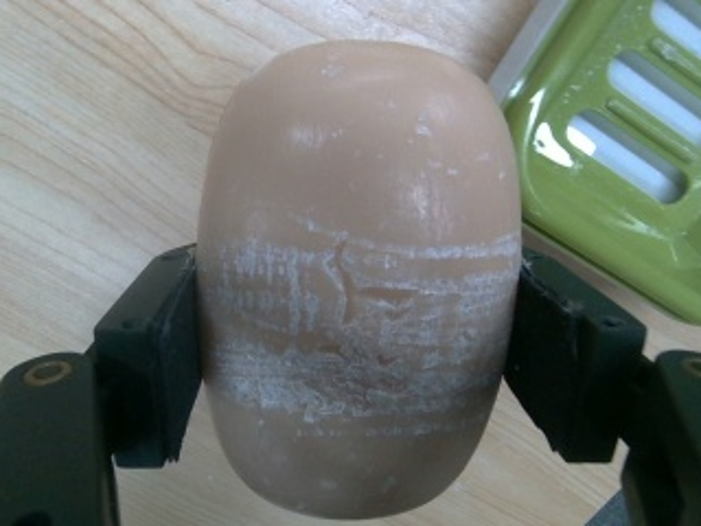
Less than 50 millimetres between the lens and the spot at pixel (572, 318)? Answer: no
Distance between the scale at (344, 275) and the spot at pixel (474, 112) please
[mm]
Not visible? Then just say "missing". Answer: missing
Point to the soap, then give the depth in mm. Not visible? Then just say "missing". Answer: (360, 272), 67 millimetres
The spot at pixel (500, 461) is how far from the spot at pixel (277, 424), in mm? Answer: 130 millimetres
